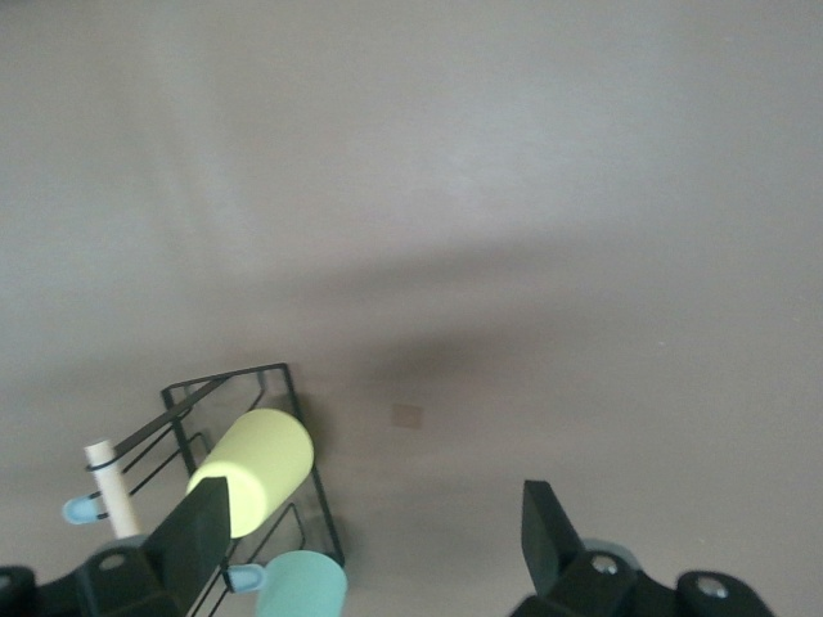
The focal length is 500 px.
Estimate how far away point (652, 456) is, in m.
0.454
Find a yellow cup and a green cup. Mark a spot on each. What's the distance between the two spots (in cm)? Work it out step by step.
Yellow cup: at (257, 468), depth ≈ 35.2 cm
Green cup: at (301, 584), depth ≈ 41.8 cm
Offset across the image ≈ 12.1 cm
Depth offset = 41.8 - 35.2 = 6.6 cm
Total distance = √(offset across the image² + depth offset²) = √(12.1² + 6.6²) = 13.8 cm
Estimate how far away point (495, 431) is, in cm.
46.6
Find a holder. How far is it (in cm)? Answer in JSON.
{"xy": [224, 378], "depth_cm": 47.9}
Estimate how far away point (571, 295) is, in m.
0.433
